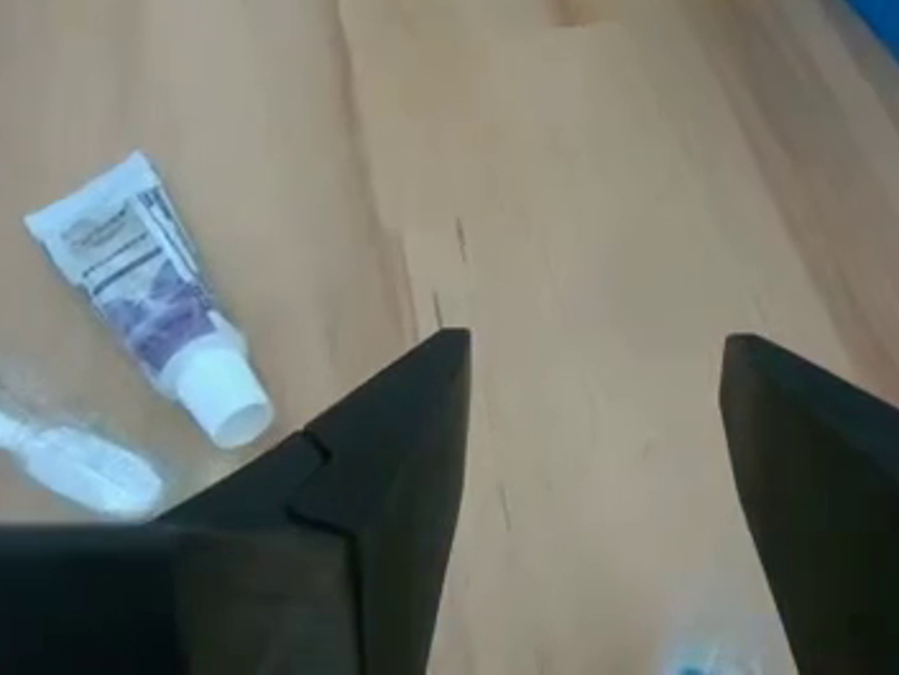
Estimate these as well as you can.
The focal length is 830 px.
How should the gripper move sideways to get away from the blue-bristled toothbrush at 72,461: to the left or to the right? right
Is it true that advancing the gripper 2 centimeters would make its fingertips overshoot the blue-bristled toothbrush at 72,461? Reply YES or NO. NO.
